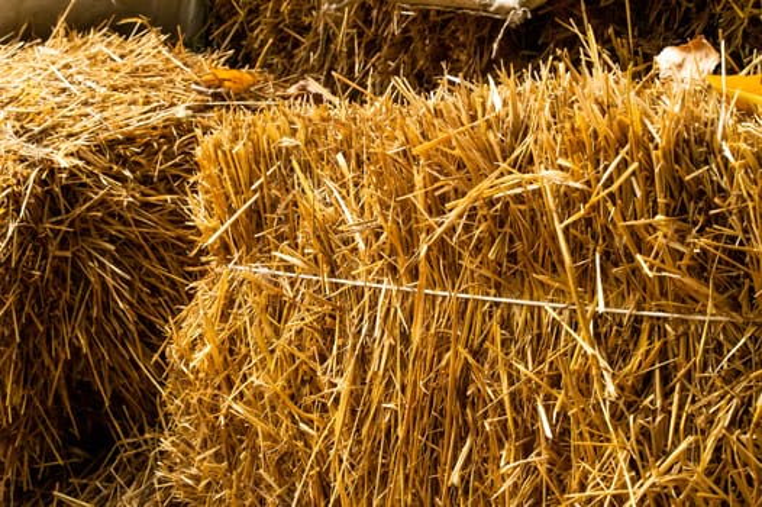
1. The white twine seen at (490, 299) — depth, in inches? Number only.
52.3
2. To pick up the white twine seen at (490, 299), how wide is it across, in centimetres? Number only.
0.4
